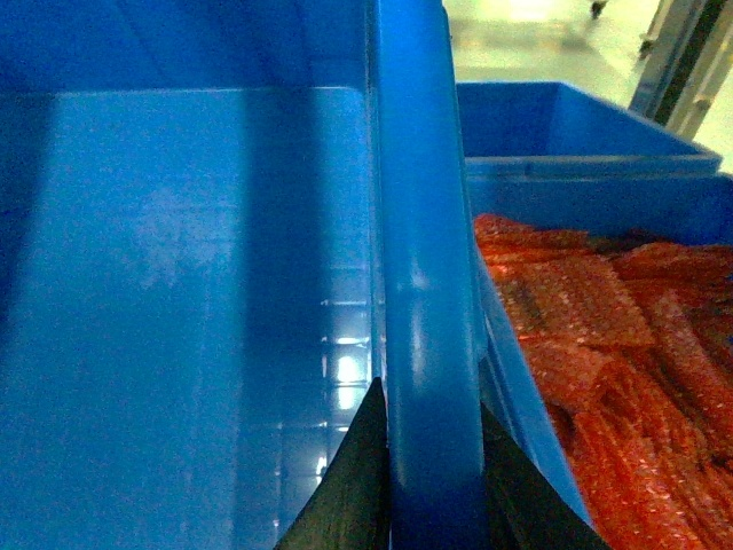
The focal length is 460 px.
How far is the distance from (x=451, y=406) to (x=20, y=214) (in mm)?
312

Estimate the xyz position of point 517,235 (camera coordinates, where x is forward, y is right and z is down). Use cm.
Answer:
(47.7, 14.7, -5.0)

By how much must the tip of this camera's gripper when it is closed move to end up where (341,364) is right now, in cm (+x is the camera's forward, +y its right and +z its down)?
(14.1, -2.7, 2.0)

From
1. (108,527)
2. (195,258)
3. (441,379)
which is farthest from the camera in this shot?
(195,258)

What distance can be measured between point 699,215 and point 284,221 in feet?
1.65

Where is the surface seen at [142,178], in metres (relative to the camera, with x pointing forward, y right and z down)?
(0.275, -0.140, -0.064)

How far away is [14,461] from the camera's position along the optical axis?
0.22m

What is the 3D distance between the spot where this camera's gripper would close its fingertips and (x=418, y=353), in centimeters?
2.4

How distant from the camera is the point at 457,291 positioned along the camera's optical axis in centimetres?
8.3

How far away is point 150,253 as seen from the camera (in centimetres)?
25.9

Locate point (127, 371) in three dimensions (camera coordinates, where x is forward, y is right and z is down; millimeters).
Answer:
(235, -128, 46)

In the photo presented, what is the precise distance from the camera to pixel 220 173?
0.27 m

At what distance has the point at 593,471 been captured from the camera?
0.912 ft

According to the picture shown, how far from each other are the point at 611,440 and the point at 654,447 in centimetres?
4.6

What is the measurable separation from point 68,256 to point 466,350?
10.62 inches

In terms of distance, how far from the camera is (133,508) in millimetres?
213

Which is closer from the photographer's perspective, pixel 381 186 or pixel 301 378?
pixel 381 186

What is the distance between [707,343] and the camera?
40.2 cm

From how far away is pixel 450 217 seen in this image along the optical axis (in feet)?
0.29

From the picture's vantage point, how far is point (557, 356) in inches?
14.16

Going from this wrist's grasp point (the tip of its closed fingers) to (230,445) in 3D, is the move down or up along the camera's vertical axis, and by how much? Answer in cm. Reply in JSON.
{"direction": "down", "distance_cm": 5.4}

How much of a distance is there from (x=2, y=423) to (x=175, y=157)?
16.6cm

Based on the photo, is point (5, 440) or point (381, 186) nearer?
point (381, 186)

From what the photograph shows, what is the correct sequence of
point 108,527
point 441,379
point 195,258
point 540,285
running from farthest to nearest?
point 540,285
point 195,258
point 108,527
point 441,379

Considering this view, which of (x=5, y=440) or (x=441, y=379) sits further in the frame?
(x=5, y=440)

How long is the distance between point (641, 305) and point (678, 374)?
0.08m

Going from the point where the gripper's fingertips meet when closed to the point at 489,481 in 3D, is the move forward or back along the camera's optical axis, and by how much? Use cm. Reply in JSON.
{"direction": "back", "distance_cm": 2.8}
